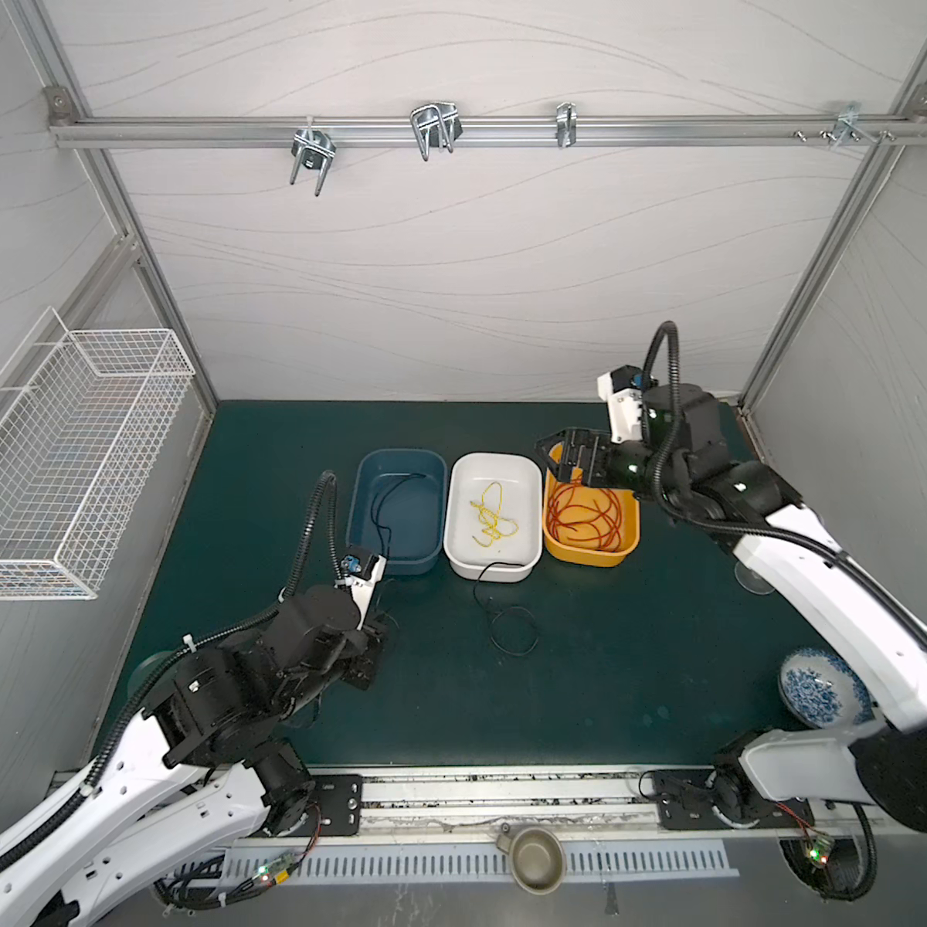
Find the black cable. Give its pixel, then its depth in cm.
(414, 473), 110.0 cm
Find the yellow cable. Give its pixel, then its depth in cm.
(489, 509), 102.3 cm
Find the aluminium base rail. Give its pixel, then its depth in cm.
(619, 804), 76.1 cm
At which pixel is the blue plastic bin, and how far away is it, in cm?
(415, 480), 109.8 cm
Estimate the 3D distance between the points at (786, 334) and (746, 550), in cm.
77.8
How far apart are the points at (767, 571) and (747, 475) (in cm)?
9.1
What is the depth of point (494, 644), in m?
0.884
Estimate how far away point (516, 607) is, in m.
0.931
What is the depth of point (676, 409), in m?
0.540
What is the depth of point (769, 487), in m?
0.528
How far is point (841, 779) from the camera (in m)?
0.519
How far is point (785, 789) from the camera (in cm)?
62.7
